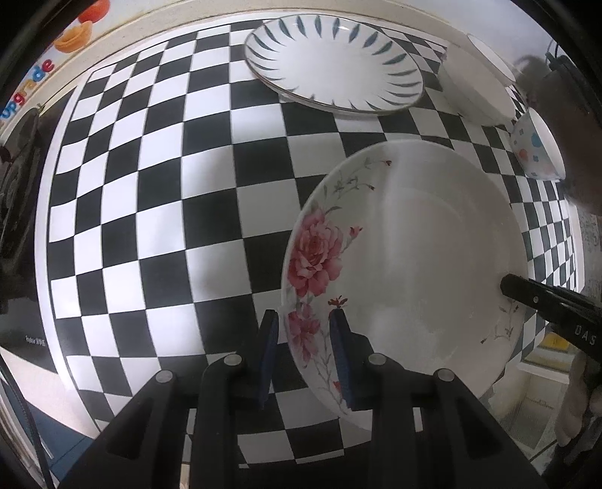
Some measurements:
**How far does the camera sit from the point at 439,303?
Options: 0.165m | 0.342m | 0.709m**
0.165m

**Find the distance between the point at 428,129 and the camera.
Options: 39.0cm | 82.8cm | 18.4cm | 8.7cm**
18.4cm

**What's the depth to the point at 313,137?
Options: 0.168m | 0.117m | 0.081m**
0.168m

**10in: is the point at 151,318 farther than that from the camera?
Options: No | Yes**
No

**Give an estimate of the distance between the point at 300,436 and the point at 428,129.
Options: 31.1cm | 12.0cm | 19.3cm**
31.1cm

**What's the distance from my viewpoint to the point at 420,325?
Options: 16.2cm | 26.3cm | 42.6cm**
16.2cm

